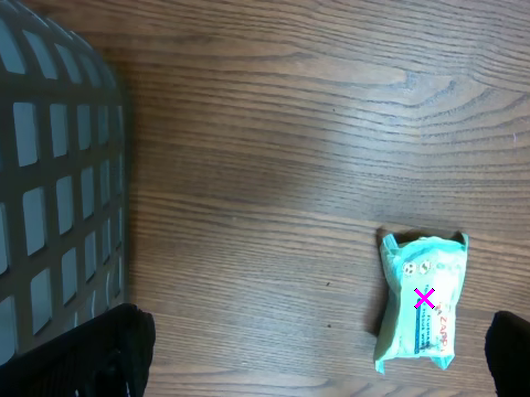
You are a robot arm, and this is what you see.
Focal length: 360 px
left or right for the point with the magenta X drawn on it right
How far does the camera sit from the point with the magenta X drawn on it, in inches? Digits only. 11.6
